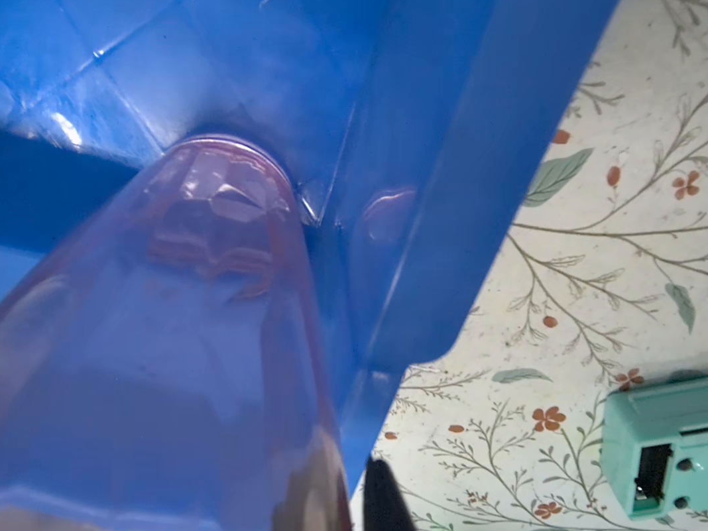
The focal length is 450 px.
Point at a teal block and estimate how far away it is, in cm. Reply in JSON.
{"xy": [675, 441], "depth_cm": 21.4}
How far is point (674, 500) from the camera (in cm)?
23.3
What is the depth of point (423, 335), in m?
0.094
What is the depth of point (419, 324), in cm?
9.2
